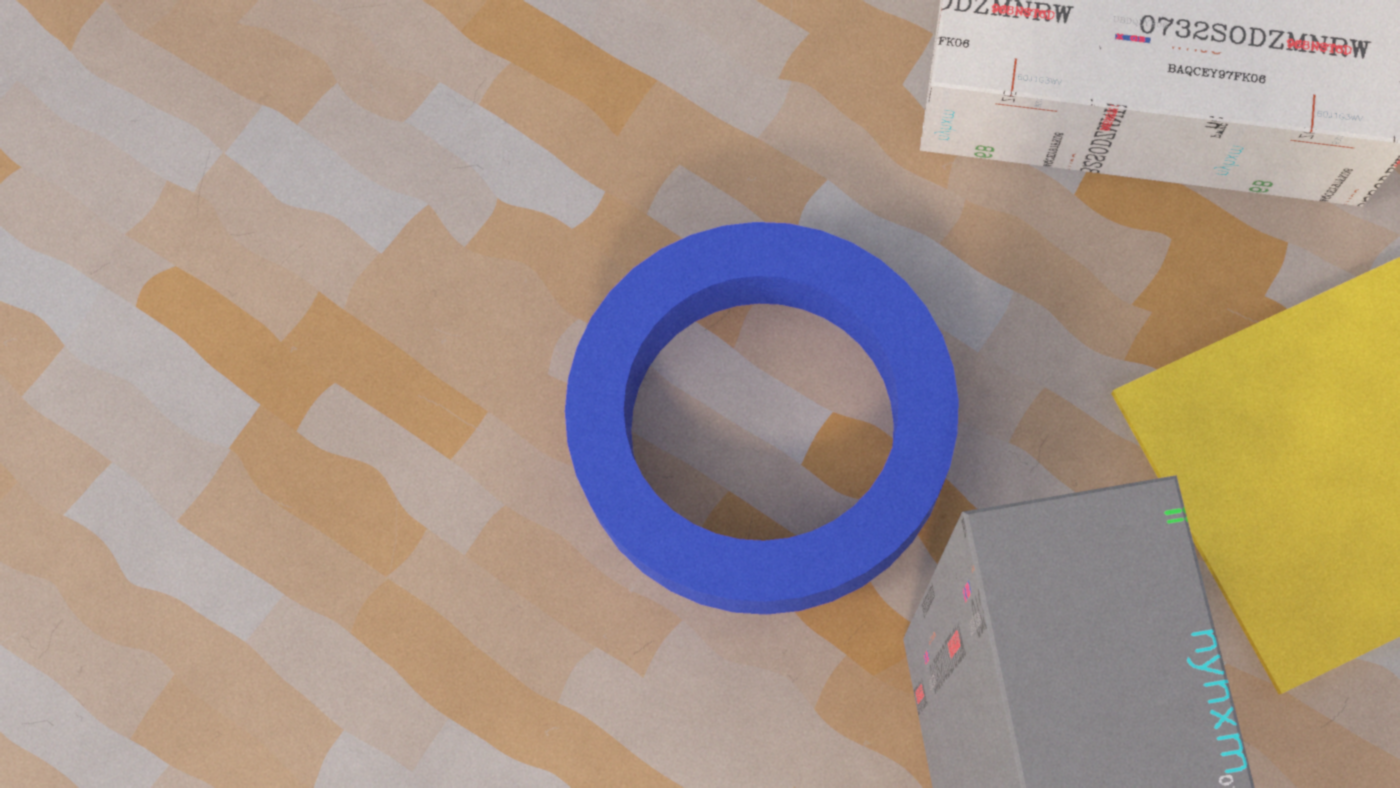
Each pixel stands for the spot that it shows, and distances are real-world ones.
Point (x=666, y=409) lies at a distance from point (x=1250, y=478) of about seventeen centimetres.
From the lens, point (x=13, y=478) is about fifty centimetres away.
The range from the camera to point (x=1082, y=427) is forty-eight centimetres.
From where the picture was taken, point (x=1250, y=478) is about forty-seven centimetres away.
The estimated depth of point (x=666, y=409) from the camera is forty-nine centimetres.
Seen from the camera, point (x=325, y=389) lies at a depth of fifty centimetres.
